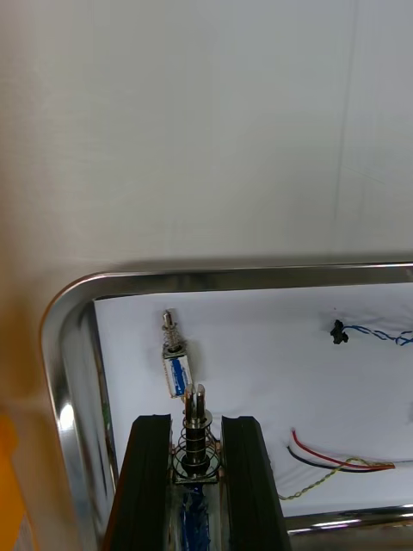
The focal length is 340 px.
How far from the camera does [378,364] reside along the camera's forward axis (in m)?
0.229

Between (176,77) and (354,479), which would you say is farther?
(354,479)

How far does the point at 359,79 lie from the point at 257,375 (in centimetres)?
17.9

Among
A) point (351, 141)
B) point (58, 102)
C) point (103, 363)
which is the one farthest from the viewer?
point (103, 363)

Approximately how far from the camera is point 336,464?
259 mm

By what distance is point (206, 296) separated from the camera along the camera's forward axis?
19.8cm

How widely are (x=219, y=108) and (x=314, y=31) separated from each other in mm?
57

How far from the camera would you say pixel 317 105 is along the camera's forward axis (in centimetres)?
17.1

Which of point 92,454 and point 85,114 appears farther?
point 92,454

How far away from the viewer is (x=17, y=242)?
0.179 metres

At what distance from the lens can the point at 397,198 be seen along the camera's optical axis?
19.2 centimetres

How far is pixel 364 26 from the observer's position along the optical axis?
6.34 inches

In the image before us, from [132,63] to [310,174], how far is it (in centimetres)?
10.5

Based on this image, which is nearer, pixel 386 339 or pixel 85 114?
pixel 85 114

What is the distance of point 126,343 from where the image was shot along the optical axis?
7.97 inches

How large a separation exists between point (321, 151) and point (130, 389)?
0.590 ft

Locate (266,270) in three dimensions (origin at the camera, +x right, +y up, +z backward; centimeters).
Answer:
(3.3, -0.2, -16.4)

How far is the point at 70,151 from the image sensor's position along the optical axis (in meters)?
0.167

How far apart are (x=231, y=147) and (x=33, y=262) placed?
0.402 ft

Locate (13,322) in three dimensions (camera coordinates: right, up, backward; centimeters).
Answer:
(-10.7, -3.2, -19.5)

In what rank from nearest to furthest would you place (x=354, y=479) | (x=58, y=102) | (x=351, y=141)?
1. (x=58, y=102)
2. (x=351, y=141)
3. (x=354, y=479)

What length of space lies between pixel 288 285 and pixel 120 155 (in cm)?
10.7

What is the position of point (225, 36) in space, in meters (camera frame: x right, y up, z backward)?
(0.013, 0.108, -0.157)
